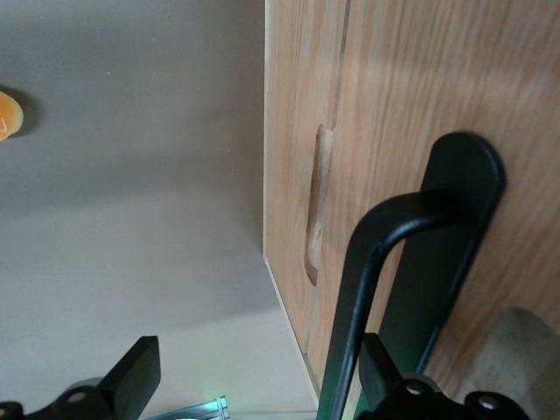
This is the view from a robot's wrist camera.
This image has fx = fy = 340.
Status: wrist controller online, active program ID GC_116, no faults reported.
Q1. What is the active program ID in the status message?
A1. GC_116

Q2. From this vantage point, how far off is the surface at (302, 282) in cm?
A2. 28.9 centimeters

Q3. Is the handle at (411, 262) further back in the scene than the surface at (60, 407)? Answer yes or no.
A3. yes

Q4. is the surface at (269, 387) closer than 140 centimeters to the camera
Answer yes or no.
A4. yes

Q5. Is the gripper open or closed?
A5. The gripper is open.

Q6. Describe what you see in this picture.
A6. A black handle is mounted on a light wood-grain panel with a cut-out slot, beside a plain grey surface with a small orange object at its edge, and black gripper parts show along the bottom.

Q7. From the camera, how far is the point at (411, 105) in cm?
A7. 13.0 centimeters

